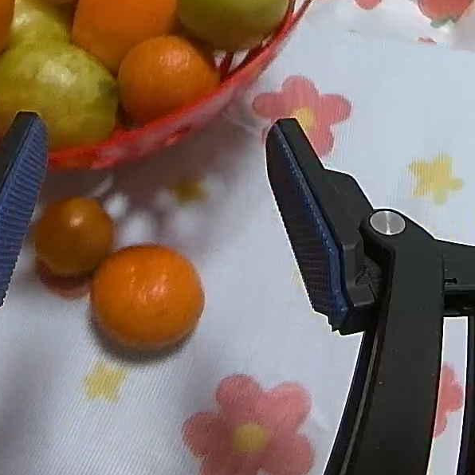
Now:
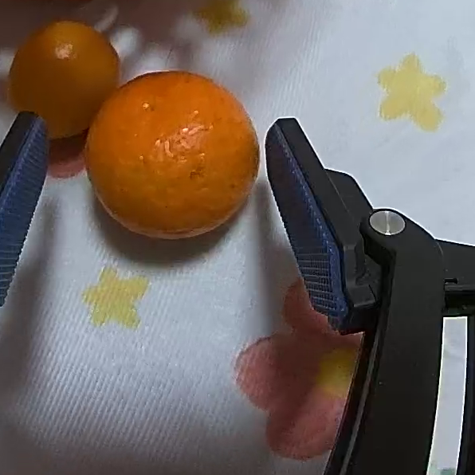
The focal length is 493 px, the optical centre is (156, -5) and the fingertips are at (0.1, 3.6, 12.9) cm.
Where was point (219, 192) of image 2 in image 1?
[177, 319]
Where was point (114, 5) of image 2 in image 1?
[110, 174]
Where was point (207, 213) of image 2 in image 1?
[169, 331]
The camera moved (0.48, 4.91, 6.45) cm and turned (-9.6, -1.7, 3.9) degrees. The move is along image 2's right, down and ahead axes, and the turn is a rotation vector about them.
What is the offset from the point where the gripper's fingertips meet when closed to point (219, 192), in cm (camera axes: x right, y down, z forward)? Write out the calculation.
Match in image 1: (177, 319)
Lens distortion: too large to triangulate
Depth ≈ 11.0 cm
Right of the camera ≈ 1.5 cm
Down from the camera ≈ 4.7 cm
From the fingertips = (right, down, depth) − fingertips = (1.5, 4.7, 11.0) − (0.1, 3.6, 12.9) = (1.4, 1.1, -1.9) cm
Between the fingers? yes
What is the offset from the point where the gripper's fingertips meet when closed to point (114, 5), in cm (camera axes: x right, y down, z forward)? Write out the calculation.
Match in image 1: (110, 174)
Lens distortion: too large to triangulate
Depth ≈ 19.4 cm
Right of the camera = (x − centre x) × depth ÷ focal length = (114 − 156) × 19.4 ÷ 493 = -1.7 cm
Down from the camera = (y − centre y) × depth ÷ focal length = (5 − (-5)) × 19.4 ÷ 493 = 0.4 cm
From the fingertips = (right, down, depth) − fingertips = (-1.7, 0.4, 19.4) − (0.1, 3.6, 12.9) = (-1.8, -3.2, 6.5) cm
Between the fingers? no
